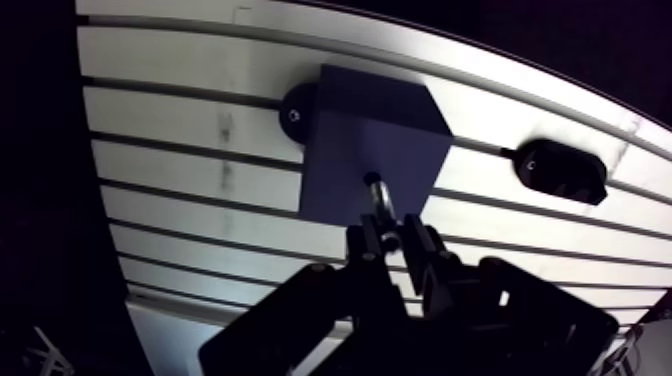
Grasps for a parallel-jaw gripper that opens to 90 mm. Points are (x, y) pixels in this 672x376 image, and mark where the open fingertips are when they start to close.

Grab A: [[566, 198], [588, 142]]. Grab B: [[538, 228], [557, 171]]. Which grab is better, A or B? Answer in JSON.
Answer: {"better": "A", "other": "finger_hits_object"}

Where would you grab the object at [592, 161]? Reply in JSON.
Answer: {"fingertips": [[557, 203], [597, 135]]}

